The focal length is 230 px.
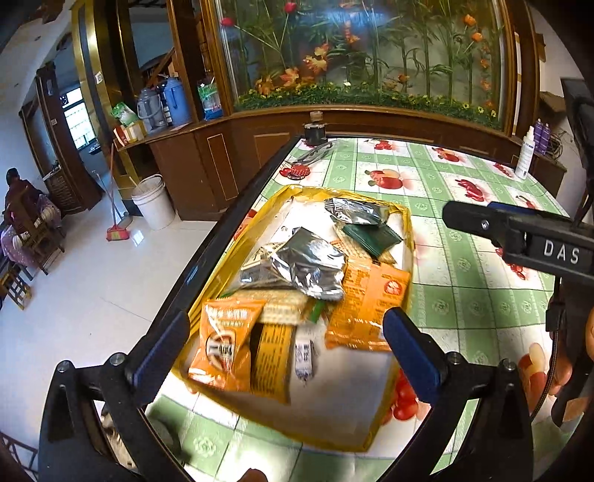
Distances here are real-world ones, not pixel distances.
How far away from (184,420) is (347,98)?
1397 millimetres

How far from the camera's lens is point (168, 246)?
1536 millimetres

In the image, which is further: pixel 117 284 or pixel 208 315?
pixel 117 284

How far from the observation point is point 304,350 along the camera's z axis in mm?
181

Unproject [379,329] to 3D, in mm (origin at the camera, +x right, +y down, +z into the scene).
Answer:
(80, 74, 174)

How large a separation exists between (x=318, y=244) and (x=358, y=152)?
0.409 metres

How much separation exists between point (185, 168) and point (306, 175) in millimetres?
1222

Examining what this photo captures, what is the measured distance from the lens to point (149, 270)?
1.383 meters

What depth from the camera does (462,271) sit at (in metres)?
0.230

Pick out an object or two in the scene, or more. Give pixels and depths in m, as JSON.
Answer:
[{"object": "dark green packet", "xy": [371, 234], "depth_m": 0.248}]

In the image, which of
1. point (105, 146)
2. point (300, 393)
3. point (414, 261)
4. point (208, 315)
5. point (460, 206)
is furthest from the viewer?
point (105, 146)

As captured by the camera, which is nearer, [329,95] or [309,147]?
[309,147]

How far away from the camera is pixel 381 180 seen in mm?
408

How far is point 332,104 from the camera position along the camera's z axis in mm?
1082

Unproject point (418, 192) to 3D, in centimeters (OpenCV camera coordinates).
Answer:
(24.7, -9.4, 36.5)

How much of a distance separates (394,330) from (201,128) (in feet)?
4.711

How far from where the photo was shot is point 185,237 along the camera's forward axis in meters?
1.575

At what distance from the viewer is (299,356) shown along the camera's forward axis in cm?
17.8
